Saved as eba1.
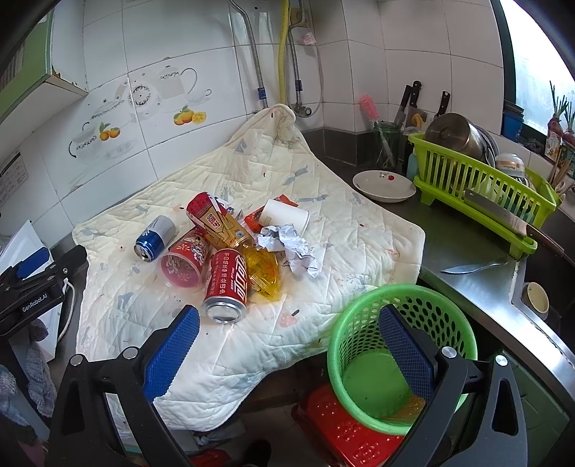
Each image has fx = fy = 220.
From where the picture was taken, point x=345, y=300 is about 0.35 meters away.
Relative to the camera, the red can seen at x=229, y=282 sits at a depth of 0.30 meters.
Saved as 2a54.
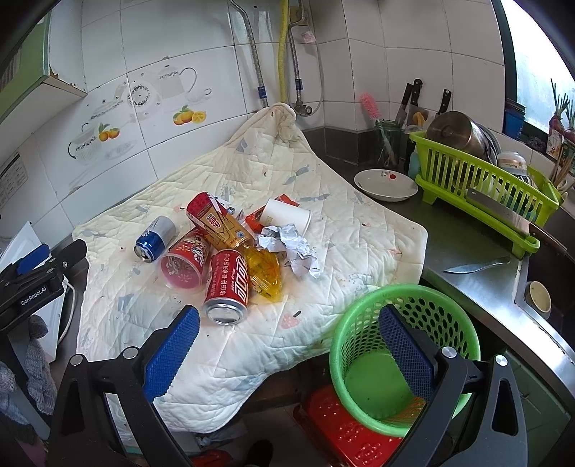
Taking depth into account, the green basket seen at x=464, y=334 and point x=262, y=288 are 0.37 meters apart.
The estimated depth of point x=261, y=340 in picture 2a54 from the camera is 0.29 meters.
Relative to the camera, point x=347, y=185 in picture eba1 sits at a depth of 0.57 meters.
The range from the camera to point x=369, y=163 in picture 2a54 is 0.74 meters.
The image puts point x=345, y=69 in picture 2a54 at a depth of 0.55 meters.
